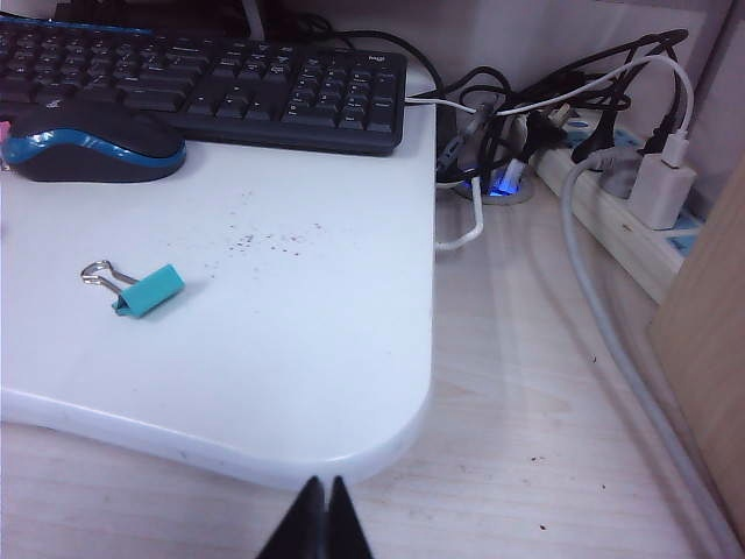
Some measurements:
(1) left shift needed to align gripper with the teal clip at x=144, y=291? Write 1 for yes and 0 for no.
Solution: 1
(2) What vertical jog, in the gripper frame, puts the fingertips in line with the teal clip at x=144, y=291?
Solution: 3.9 cm down
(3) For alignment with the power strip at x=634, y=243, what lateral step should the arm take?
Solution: 17.6 cm right
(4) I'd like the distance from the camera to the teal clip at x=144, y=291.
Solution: 22.1 cm
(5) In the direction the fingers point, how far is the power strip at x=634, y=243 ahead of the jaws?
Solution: 25.9 cm
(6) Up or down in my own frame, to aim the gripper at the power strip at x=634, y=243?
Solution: down
